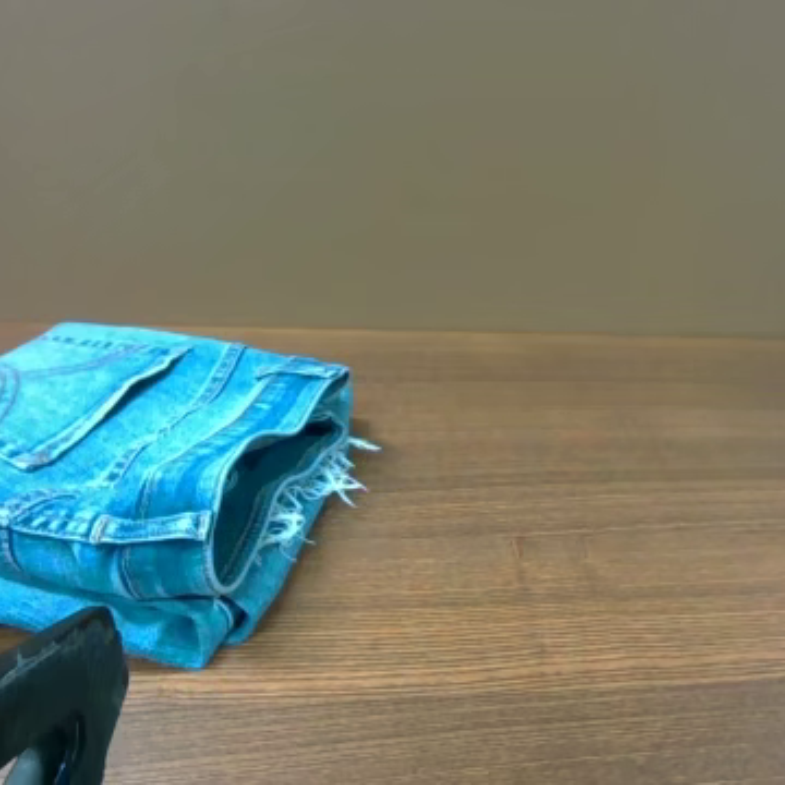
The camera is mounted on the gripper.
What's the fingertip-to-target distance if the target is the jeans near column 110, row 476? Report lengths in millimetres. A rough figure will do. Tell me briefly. roughly 284 mm
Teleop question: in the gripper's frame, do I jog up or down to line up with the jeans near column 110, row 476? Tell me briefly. You'd move down.
